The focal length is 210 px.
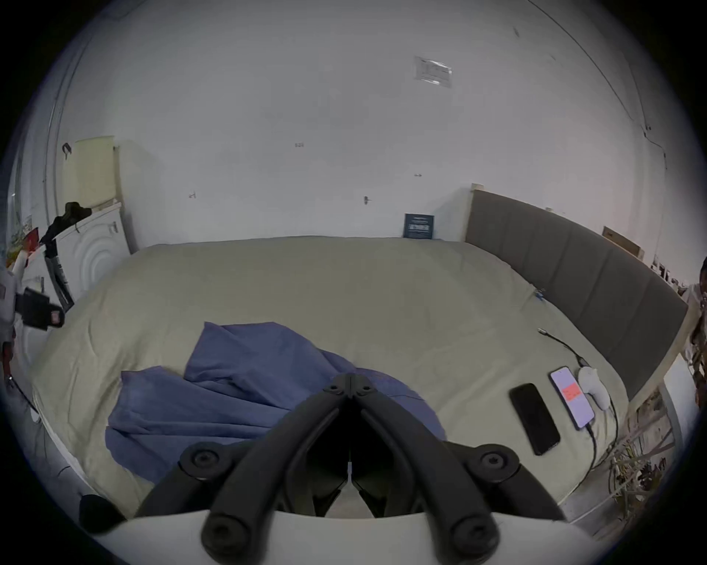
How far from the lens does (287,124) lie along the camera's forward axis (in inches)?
31.08

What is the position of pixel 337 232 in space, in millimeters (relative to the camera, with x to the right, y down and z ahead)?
(-89, -271, 1094)

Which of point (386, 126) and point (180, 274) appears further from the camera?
point (386, 126)

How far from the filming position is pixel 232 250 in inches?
33.41

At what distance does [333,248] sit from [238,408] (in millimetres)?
735

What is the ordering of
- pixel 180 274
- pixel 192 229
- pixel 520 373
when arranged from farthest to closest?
pixel 192 229, pixel 180 274, pixel 520 373

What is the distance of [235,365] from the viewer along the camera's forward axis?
0.32m

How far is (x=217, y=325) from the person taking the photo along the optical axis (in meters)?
0.40

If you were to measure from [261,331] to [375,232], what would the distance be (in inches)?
34.05

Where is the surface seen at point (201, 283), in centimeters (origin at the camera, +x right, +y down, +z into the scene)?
(-50.3, 0.1, 57.6)

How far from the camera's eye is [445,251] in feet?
2.92

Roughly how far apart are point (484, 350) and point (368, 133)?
40.10 inches

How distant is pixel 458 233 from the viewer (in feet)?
3.77

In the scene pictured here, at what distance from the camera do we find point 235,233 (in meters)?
1.03

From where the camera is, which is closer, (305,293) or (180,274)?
(305,293)

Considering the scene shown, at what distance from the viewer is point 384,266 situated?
2.400 feet

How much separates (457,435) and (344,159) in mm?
1096

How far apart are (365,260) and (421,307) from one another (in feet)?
1.04

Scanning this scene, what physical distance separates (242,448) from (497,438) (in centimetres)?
37.4

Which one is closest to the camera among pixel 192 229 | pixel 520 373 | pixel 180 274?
pixel 520 373

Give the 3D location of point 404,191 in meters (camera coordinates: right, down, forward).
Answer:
(0.266, -0.485, 1.016)

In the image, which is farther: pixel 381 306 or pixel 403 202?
pixel 403 202

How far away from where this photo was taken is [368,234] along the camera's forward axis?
111.9 centimetres
